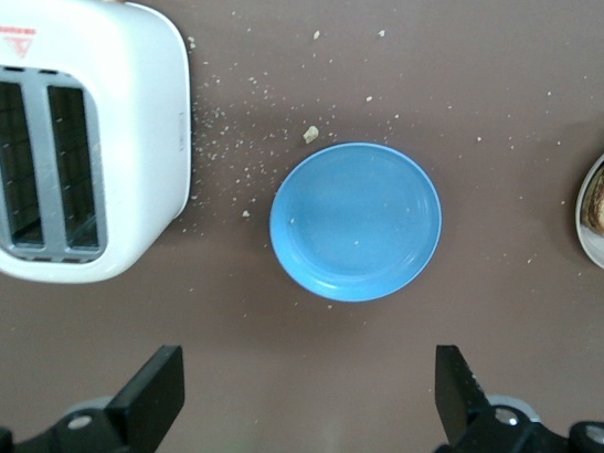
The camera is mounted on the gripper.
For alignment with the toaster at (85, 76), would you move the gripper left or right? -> left
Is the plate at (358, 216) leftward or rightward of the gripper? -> right
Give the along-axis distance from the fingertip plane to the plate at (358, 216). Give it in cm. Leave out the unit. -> 35
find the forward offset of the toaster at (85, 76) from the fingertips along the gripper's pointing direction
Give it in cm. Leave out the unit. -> 14
